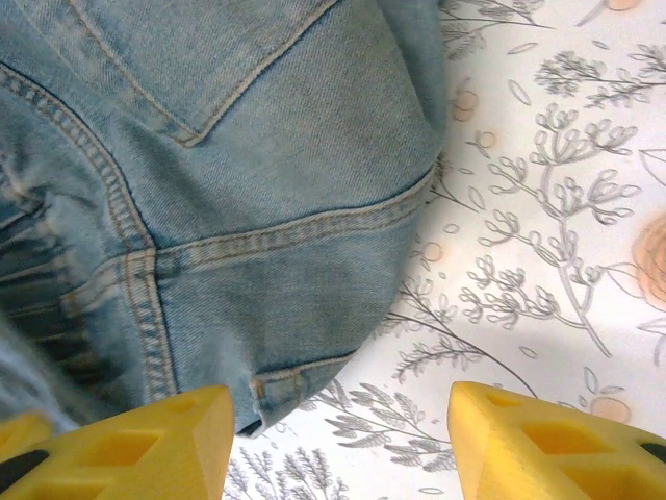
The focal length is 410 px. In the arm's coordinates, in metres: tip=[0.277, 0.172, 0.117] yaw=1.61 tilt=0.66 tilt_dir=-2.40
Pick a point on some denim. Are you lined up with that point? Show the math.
Denim: pixel (215, 164)
Going straight down, the gripper lands at: (440, 335)
Gap right in the picture ≈ -0.080 m
Gap up in the picture ≈ 0.077 m
Picture right, in the arm's axes = (cos(yaw), sin(yaw)) = (cos(1.61), sin(1.61)) = (-0.039, 0.999)
Picture up, in the arm's axes = (-sin(yaw), cos(yaw)) = (-0.999, -0.039)
Move = gap right * picture right + gap up * picture up = -0.080 * (-0.039, 0.999) + 0.077 * (-0.999, -0.039) = (-0.074, -0.083) m
Target = tip + move = (0.277, 0.172) + (-0.074, -0.083) = (0.203, 0.089) m
Length of the move = sqrt((-0.074)^2 + (-0.083)^2) = 0.111 m
Lined up (within 0.02 m)? 0.111 >= 0.02, so no
